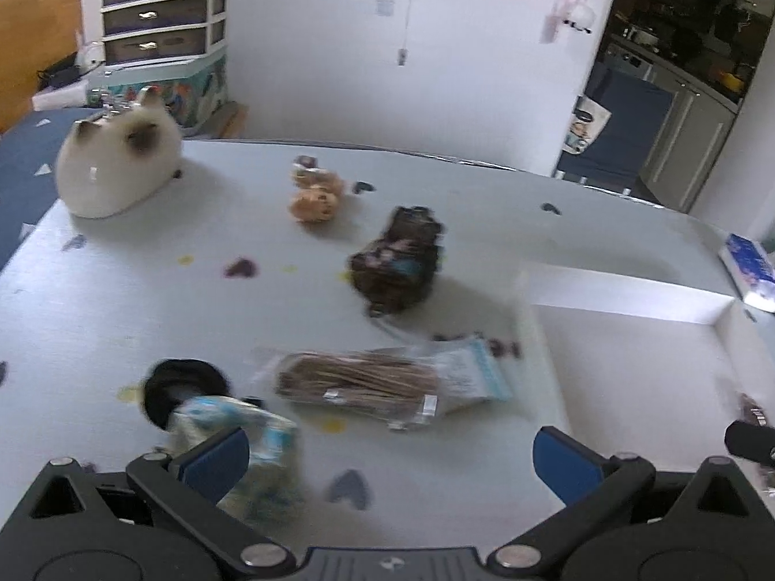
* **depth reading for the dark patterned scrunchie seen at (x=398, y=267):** 0.347 m.
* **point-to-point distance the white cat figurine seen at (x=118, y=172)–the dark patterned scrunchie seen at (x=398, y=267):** 0.341 m.
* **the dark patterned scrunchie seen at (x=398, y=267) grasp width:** 0.067 m.
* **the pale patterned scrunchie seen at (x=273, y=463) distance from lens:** 0.218 m.
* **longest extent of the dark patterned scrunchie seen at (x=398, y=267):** 0.094 m.
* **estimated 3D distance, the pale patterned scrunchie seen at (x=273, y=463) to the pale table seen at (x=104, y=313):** 0.246 m.
